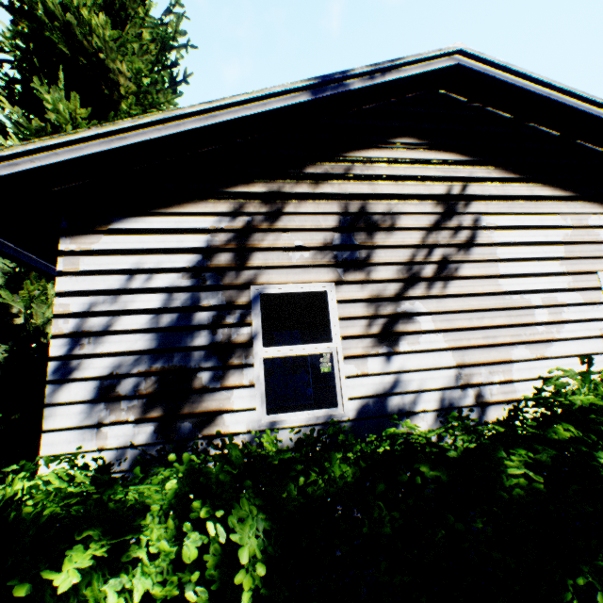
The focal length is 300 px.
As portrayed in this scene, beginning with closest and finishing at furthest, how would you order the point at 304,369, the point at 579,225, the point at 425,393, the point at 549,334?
the point at 425,393
the point at 549,334
the point at 579,225
the point at 304,369

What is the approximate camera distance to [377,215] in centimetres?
409

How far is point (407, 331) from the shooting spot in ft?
12.4

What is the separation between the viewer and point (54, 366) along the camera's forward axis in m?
3.11

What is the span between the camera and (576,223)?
180 inches

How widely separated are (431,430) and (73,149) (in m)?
4.43

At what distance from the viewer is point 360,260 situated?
390 cm

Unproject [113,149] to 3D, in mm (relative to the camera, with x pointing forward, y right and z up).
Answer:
(3199, -1995, 1615)

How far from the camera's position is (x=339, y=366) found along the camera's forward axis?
11.6ft

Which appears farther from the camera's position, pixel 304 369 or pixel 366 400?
pixel 304 369

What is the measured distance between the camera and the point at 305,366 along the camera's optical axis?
13406 millimetres

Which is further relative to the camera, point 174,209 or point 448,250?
point 448,250

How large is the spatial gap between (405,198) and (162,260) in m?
3.30

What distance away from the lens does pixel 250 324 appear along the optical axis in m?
3.50

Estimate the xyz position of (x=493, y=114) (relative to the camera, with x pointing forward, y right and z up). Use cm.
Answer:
(482, 307, 299)

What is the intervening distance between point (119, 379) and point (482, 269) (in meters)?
4.69

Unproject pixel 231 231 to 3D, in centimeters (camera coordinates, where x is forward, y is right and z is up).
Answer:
(372, -87, 87)

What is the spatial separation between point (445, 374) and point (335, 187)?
280cm

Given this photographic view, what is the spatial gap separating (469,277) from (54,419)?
5.09 metres

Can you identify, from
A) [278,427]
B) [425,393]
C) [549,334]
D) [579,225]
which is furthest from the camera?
[579,225]

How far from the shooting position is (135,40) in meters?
10.2

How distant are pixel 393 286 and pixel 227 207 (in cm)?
233

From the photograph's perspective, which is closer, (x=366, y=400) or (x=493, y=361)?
(x=366, y=400)
